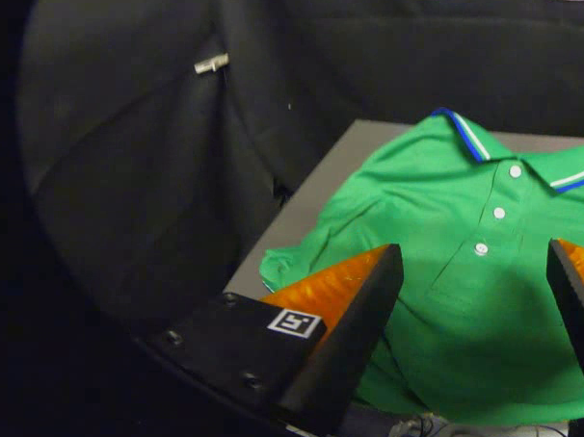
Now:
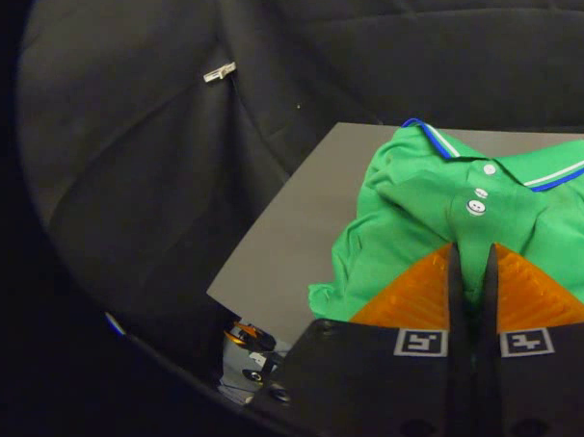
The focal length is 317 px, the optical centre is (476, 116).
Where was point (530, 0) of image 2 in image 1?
[540, 13]
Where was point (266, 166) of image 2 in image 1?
[250, 165]
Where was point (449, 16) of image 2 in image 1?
[459, 23]
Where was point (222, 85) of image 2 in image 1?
[213, 77]
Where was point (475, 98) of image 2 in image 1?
[475, 107]
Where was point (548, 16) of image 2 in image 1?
[556, 30]
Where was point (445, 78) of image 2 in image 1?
[447, 85]
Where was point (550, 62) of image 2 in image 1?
[553, 74]
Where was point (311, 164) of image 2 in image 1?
[332, 159]
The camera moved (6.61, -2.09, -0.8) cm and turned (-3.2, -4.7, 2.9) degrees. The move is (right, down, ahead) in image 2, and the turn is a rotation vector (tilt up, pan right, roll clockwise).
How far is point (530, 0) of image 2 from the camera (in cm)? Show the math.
Same point in image 1: (540, 13)
Lens distortion: too large to triangulate
Estimated depth ≈ 66.3 cm
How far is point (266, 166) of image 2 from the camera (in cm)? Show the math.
Same point in image 1: (250, 165)
Lens distortion: too large to triangulate
Estimated depth ≈ 85.2 cm
